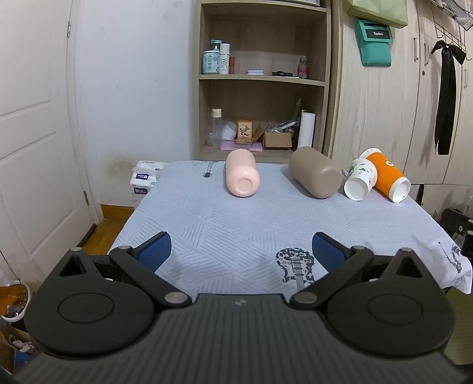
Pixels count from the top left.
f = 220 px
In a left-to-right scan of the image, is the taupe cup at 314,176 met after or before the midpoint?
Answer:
after
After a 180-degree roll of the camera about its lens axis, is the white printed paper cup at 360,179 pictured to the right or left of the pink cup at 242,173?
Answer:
left
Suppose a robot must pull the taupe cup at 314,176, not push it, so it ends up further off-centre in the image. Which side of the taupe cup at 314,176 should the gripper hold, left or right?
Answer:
right
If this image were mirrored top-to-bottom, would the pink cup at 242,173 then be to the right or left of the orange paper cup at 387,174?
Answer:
left
